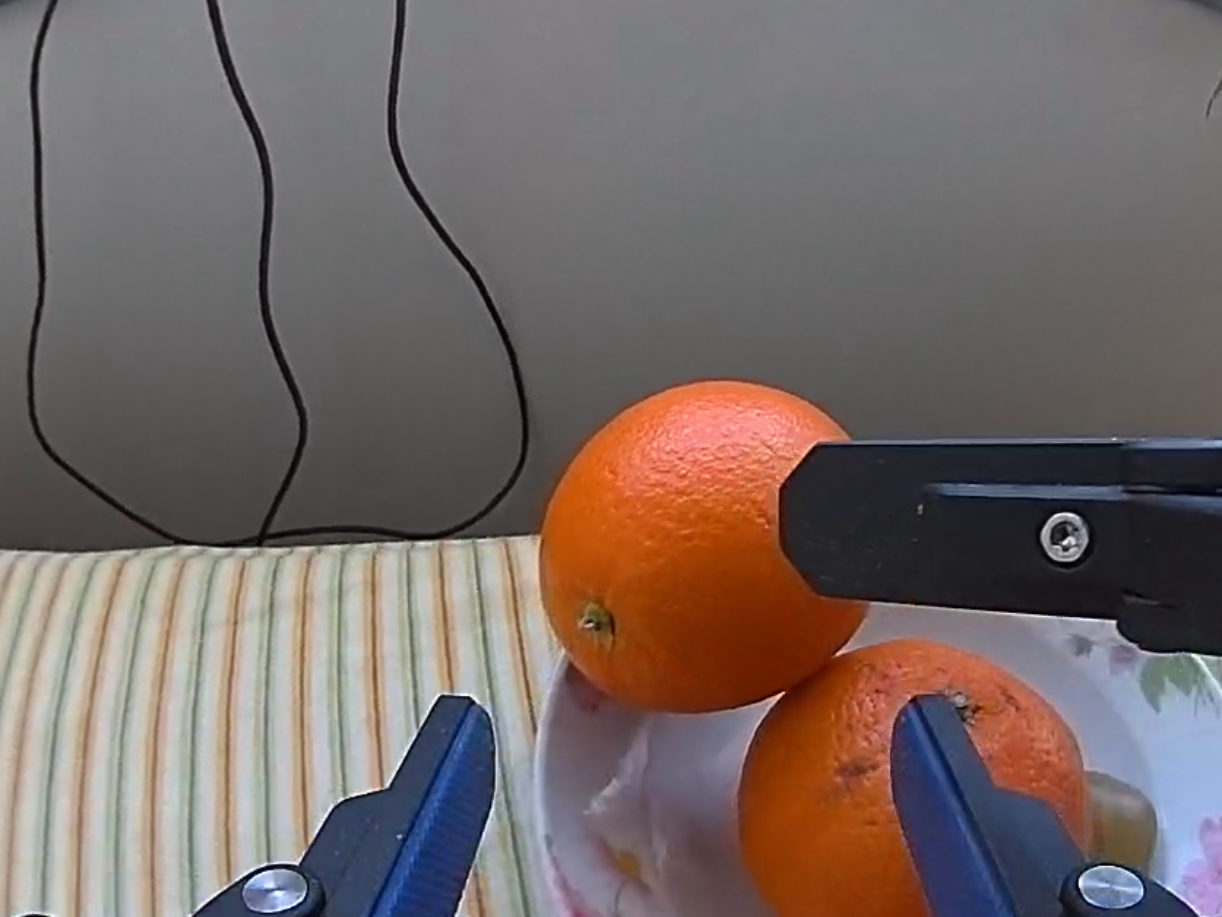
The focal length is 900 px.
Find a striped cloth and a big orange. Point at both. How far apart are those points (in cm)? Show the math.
Striped cloth: pixel (50, 748), depth ≈ 17.1 cm
Big orange: pixel (676, 603), depth ≈ 15.1 cm
Gap in the image plane ≈ 16.0 cm
Depth gap = 17.1 - 15.1 = 2.0 cm
Total distance = √(gap in the image plane² + depth gap²) = √(16.0² + 2.0²) = 16.1 cm
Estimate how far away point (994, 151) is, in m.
0.379
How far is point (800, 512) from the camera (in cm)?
11.2
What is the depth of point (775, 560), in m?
0.155
